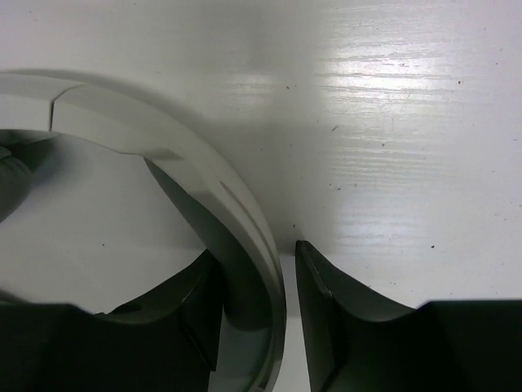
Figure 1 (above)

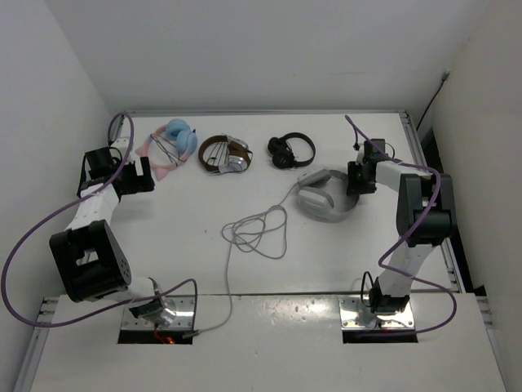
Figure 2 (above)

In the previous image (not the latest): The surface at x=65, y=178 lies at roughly 15 cm from the camera.
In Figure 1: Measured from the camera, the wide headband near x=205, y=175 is 10 cm away.
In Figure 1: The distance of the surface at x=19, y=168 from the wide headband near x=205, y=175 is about 9 cm.
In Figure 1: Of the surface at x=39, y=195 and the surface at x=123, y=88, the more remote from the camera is the surface at x=39, y=195.
